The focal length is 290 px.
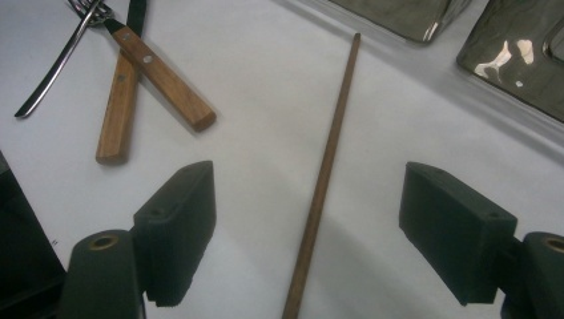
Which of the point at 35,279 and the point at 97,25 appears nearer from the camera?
the point at 35,279

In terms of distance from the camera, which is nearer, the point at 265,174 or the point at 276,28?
the point at 265,174

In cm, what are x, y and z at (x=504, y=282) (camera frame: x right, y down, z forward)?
(5.0, 2.7, 6.4)

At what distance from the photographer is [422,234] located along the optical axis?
0.087 meters

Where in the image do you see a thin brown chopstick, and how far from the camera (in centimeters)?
(322,180), 15.6 centimeters

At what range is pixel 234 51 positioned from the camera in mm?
209

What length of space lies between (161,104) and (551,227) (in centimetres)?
22.4

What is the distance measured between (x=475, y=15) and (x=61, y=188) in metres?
0.296

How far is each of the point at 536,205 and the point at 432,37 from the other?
0.386 ft

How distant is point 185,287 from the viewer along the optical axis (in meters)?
0.072

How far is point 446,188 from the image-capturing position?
77mm

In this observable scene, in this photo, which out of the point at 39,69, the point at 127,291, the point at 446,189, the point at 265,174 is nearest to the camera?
the point at 127,291

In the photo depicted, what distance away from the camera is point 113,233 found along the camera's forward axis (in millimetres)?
66

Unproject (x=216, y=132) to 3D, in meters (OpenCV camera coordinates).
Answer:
(-0.040, -0.017, 0.176)

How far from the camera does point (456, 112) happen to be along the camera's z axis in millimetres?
170

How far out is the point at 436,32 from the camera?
0.189 metres

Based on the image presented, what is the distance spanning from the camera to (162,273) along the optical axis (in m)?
0.066

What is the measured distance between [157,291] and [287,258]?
8.0 centimetres
